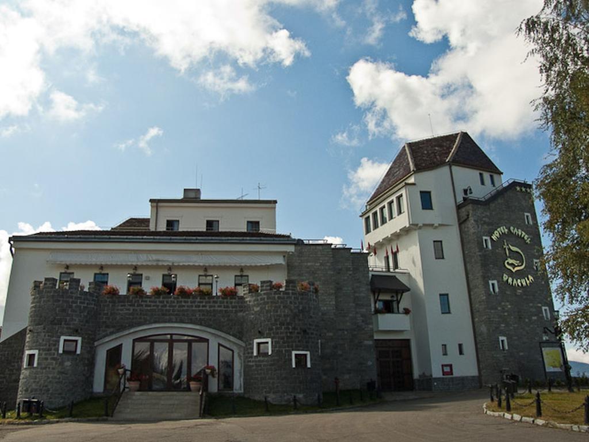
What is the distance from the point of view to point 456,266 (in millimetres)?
37188

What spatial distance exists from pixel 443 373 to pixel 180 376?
17648 millimetres

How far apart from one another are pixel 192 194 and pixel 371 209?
14.4m

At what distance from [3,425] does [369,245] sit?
29.1 metres

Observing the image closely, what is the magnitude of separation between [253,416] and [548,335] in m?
23.6

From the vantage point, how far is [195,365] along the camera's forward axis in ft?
84.8

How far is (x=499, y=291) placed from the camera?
35.5 m

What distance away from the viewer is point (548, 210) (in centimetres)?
1797

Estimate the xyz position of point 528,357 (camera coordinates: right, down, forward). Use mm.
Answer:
(15229, 8860, 34625)

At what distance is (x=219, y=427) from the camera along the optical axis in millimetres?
17812

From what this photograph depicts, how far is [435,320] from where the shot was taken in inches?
1394

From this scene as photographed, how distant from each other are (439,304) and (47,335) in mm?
24138

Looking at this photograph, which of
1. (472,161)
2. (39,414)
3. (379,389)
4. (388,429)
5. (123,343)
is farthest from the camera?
(472,161)

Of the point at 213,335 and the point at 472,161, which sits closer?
the point at 213,335

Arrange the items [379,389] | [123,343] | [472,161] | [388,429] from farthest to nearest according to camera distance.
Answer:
[472,161] > [379,389] > [123,343] > [388,429]

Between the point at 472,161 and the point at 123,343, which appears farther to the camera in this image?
the point at 472,161

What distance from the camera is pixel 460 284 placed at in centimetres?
3678

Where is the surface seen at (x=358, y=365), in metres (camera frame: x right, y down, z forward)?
(3.78, 8.58, 31.66)

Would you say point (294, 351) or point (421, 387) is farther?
point (421, 387)

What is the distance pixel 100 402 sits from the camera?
23594mm

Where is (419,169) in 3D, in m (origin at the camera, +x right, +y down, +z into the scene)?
(9.06, -3.73, 38.50)

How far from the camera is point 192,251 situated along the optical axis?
31.1 metres

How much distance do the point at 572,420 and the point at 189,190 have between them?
31.1 metres
